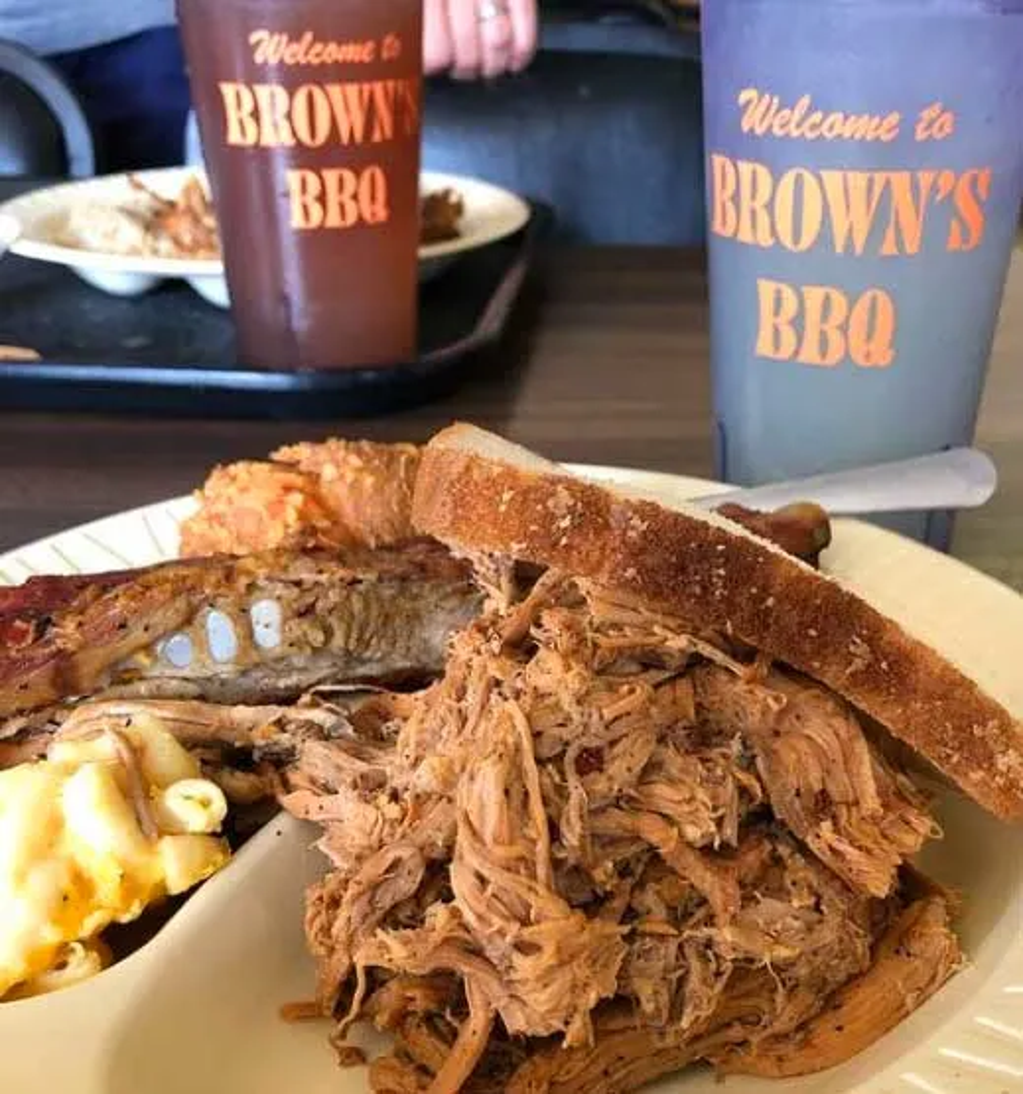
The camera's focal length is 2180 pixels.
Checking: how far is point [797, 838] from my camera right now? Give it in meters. 0.385 m
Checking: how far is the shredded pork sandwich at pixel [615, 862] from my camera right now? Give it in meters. 0.372 m
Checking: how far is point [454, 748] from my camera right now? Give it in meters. 0.377 m
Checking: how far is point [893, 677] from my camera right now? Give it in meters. 0.383 m
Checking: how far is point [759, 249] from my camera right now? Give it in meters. 0.506 m
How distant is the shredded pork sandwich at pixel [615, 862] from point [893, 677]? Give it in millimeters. 59 mm
